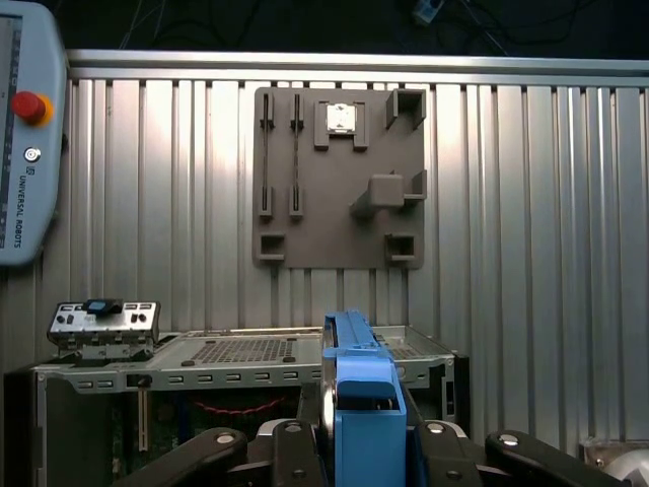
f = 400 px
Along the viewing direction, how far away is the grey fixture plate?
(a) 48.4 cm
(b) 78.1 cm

a

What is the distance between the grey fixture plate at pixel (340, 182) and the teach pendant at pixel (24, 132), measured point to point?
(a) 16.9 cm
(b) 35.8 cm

b

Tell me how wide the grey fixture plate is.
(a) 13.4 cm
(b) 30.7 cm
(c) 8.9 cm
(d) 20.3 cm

d

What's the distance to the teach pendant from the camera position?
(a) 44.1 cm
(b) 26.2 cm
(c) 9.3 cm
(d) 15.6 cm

a

